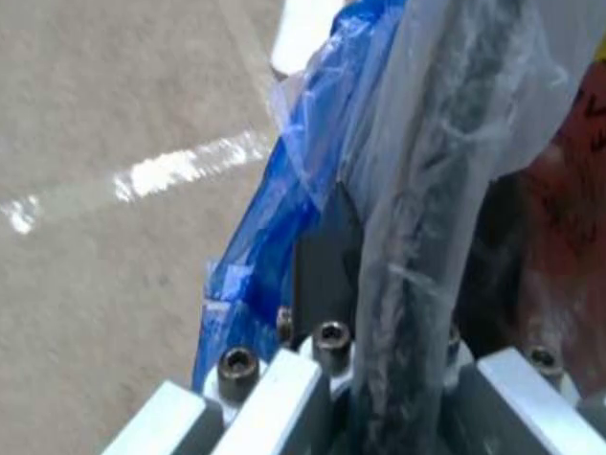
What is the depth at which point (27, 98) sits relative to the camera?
685mm

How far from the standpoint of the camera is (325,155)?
0.141m

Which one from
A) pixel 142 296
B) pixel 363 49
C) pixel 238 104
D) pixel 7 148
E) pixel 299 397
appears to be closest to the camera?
pixel 299 397

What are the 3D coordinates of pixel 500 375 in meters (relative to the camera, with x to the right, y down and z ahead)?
(0.036, 0.020, 0.084)

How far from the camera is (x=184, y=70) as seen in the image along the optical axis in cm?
76.5

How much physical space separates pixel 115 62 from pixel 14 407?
0.426 metres

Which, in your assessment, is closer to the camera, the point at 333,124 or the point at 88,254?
the point at 333,124

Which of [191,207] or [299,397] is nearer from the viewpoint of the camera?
[299,397]

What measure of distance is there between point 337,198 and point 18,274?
0.550 metres

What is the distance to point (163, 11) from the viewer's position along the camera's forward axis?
0.825m

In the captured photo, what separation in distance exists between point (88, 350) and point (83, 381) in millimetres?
29

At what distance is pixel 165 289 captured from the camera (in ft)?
1.908

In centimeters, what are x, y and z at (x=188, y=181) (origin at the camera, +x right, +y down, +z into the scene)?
(-16.2, -4.9, 66.4)

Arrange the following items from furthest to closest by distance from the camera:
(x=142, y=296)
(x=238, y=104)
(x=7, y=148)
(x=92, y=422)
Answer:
(x=238, y=104) > (x=7, y=148) > (x=142, y=296) > (x=92, y=422)

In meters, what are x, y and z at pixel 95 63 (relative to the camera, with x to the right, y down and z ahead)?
(-0.328, -0.195, 0.739)

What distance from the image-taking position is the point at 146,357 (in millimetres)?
539

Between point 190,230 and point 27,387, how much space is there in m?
0.229

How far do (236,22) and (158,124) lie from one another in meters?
0.236

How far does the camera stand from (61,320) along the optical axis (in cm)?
54.1

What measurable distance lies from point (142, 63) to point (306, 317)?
28.51 inches

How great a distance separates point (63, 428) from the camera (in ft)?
1.605

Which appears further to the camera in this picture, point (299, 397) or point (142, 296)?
point (142, 296)

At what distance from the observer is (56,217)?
0.602 m
